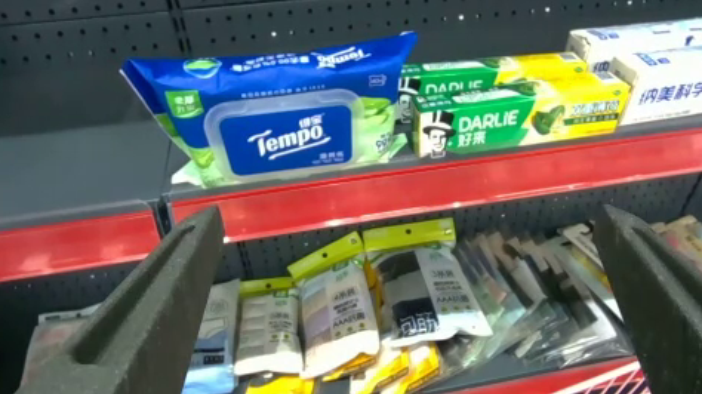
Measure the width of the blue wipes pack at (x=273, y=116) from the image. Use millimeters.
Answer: Approximately 97 mm
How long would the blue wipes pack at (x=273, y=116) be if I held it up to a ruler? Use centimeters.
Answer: Approximately 17.9 cm
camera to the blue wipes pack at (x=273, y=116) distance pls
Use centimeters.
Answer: Approximately 36.4 cm
